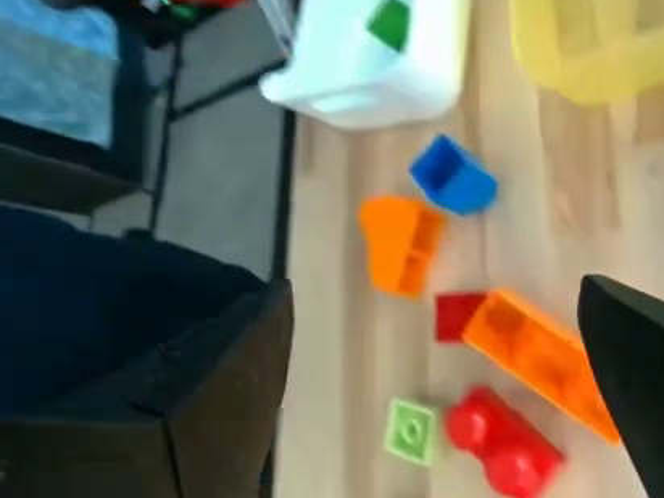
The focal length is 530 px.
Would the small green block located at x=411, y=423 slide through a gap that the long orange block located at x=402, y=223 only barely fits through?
yes
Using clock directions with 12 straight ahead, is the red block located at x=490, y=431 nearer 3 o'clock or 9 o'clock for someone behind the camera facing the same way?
3 o'clock
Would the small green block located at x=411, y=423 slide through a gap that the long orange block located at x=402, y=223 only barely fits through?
yes
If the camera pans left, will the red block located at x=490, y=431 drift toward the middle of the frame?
no
